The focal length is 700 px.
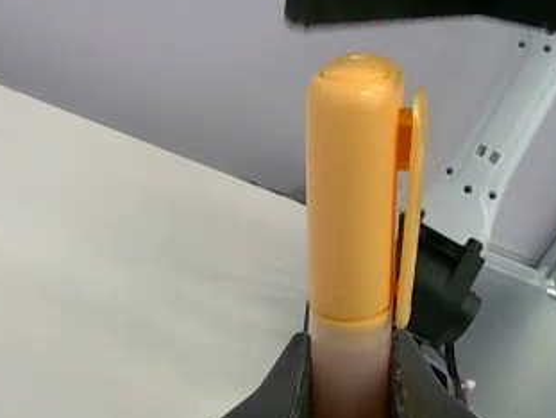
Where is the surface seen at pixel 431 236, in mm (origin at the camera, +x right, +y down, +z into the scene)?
(105, 19, 470)

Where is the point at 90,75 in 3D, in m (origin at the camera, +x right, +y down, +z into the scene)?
(-0.198, -0.141, 0.788)

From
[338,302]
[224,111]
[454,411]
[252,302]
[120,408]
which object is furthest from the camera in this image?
[224,111]

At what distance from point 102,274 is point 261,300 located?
13.1 centimetres

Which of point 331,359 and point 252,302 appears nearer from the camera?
point 331,359

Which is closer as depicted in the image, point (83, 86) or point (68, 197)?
point (68, 197)

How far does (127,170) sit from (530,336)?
440mm

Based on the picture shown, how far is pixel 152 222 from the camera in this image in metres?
0.635

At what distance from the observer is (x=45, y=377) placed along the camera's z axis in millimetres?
458

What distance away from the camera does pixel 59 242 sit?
1.875 feet

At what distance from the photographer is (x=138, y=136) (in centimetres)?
81.6

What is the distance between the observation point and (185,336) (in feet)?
1.749

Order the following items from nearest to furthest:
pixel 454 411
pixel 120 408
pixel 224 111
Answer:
pixel 454 411 < pixel 120 408 < pixel 224 111

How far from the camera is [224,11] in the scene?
2.418 ft

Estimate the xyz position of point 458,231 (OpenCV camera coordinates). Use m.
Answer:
(0.123, 0.015, 0.468)

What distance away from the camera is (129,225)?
2.030 ft

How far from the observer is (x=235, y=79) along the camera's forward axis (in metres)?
0.772

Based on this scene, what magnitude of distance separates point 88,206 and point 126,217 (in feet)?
0.105

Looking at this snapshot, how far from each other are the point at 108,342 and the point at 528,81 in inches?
13.50

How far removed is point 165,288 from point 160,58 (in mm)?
299

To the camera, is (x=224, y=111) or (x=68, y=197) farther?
(x=224, y=111)

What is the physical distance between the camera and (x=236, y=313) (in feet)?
1.887

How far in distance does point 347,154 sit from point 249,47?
0.669 meters
